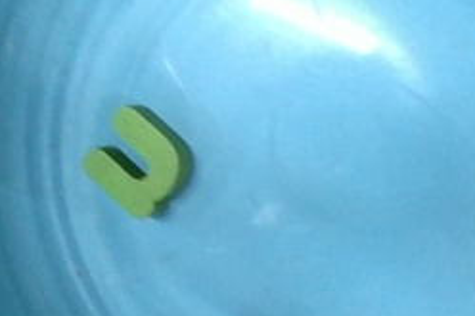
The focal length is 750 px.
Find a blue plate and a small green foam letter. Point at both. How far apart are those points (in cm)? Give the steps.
Blue plate: pixel (433, 20), depth ≈ 17.9 cm
Small green foam letter: pixel (140, 192), depth ≈ 19.5 cm
Gap across the image ≈ 8.5 cm
Depth gap = 19.5 − 17.9 = 1.6 cm
Distance = √(gap across the image² + depth gap²) = √(8.5² + 1.6²) = 8.6 cm
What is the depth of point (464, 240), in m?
0.186
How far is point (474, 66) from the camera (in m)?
0.178
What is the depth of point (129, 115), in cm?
19.2
